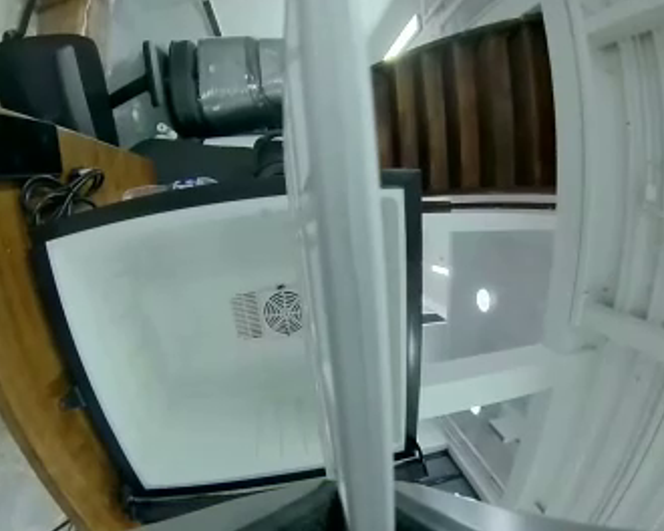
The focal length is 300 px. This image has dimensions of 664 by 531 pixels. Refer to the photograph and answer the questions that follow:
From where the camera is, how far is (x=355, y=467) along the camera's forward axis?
0.190 feet

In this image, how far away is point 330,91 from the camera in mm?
56

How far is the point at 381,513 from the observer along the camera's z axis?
58mm

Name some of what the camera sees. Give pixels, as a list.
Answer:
- shelf (347, 296)

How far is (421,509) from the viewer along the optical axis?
6.4 centimetres

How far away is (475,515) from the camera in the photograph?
0.189ft

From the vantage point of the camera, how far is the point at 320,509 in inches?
2.92

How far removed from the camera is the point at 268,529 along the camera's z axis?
5.9cm

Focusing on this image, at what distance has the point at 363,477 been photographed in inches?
2.28
